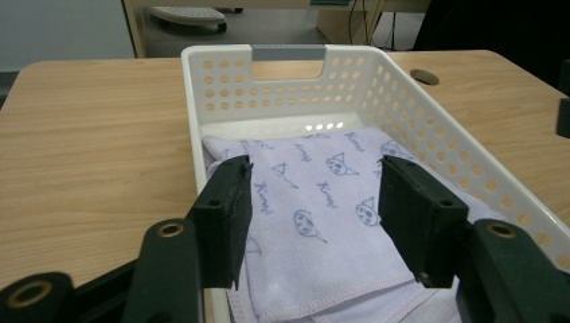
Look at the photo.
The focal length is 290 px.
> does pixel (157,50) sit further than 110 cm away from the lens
yes
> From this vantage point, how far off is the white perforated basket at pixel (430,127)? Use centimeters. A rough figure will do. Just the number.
26
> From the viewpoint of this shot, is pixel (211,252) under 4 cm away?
no
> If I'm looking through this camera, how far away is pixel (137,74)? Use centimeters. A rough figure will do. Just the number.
36
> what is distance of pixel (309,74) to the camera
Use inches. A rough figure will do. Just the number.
17
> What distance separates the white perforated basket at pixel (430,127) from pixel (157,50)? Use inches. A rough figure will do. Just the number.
61
